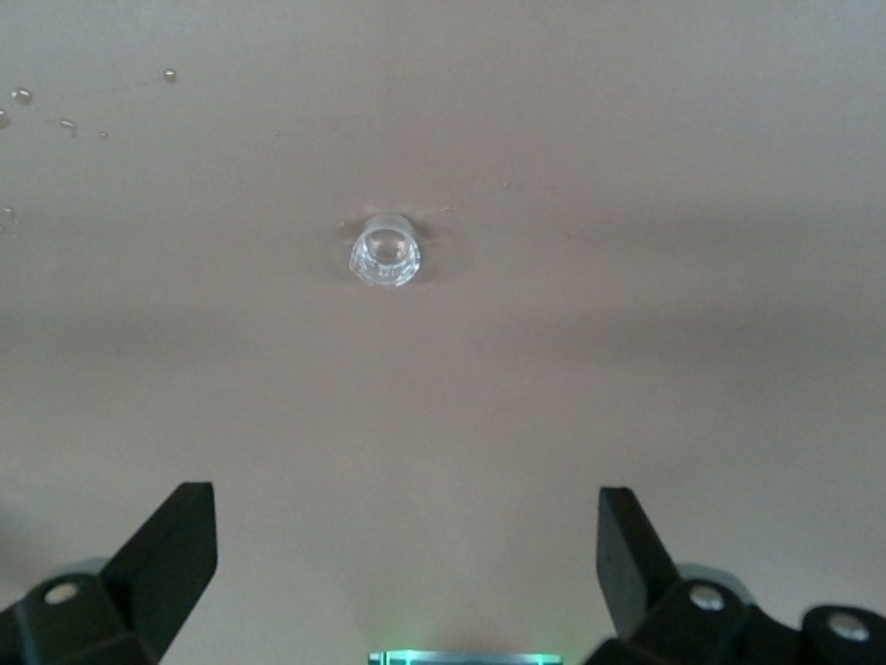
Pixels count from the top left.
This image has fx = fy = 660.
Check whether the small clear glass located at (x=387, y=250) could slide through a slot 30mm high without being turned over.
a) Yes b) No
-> a
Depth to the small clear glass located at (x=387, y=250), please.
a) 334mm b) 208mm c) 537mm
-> c
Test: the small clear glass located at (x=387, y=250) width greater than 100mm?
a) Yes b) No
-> b
